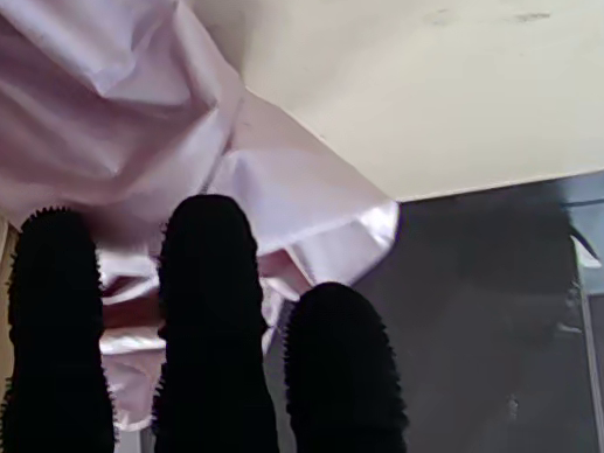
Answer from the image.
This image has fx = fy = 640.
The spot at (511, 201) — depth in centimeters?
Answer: About 50.8 centimetres.
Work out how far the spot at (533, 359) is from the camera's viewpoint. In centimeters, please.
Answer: About 48.6 centimetres.
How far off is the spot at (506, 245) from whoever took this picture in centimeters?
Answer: About 50.6 centimetres.
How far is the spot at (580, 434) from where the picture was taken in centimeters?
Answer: About 46.9 centimetres.
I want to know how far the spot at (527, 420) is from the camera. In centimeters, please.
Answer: About 48.1 centimetres.
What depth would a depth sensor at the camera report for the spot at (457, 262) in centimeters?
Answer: About 51.6 centimetres.
